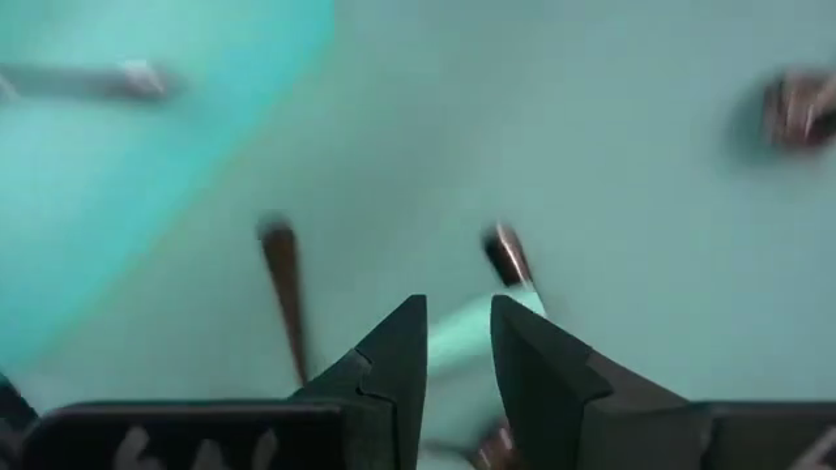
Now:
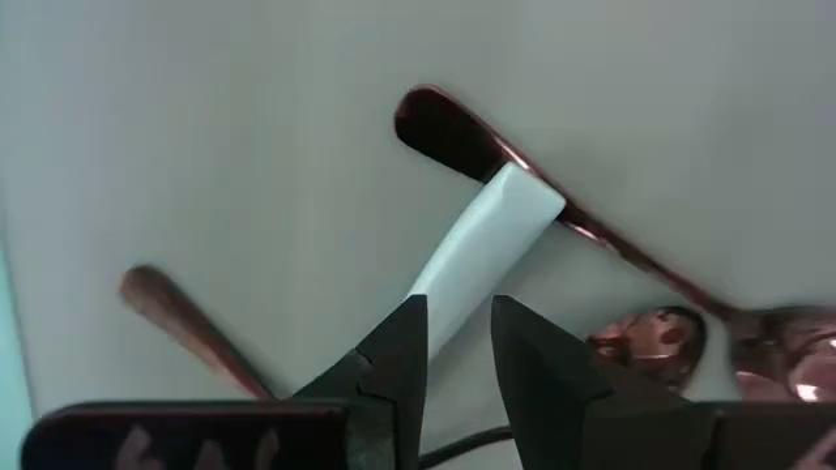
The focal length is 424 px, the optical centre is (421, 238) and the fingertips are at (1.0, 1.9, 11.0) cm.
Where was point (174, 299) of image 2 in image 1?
[283, 266]
